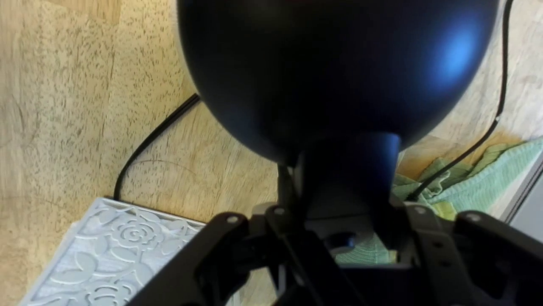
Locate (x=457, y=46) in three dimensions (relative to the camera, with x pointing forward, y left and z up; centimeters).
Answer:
(10.3, -6.1, 3.6)

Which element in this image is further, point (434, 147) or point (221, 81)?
point (434, 147)

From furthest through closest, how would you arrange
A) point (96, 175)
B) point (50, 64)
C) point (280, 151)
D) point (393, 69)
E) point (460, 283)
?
point (96, 175)
point (50, 64)
point (280, 151)
point (393, 69)
point (460, 283)

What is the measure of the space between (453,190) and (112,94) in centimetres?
37.0

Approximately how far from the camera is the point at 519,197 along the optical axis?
1.289 ft

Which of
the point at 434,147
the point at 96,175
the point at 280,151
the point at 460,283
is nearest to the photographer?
the point at 460,283

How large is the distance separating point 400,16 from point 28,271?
46.0 cm

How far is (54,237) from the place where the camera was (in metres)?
0.352

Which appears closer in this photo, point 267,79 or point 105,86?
point 267,79

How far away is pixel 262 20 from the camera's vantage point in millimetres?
95

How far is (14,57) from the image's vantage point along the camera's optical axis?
0.281m

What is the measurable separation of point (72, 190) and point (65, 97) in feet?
0.327

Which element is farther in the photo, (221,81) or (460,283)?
(221,81)

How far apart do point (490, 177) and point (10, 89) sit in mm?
505

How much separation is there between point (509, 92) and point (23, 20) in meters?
0.480

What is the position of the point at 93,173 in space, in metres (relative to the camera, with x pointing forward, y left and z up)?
(0.328, 0.190, -0.019)

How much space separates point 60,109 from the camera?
301 mm

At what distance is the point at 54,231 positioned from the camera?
34.9 cm

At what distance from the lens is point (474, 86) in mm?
331

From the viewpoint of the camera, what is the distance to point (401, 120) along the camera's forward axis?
0.376 ft

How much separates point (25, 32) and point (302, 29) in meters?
0.297

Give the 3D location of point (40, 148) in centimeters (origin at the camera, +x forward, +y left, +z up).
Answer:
(31.3, 23.4, 0.7)

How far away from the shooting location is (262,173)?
344mm
